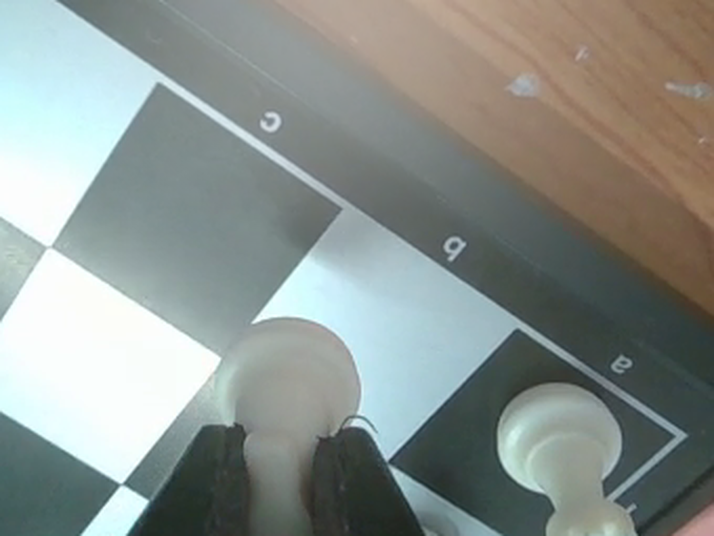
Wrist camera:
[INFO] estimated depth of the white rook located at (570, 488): 11.7 centimetres
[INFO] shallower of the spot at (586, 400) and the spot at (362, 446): The spot at (362, 446)
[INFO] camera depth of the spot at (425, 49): 12.3 centimetres
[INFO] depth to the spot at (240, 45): 10.7 centimetres
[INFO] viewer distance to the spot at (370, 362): 12.8 centimetres
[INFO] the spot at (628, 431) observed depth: 13.3 centimetres
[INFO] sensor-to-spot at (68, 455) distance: 13.7 centimetres
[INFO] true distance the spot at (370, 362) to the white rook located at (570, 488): 3.3 centimetres
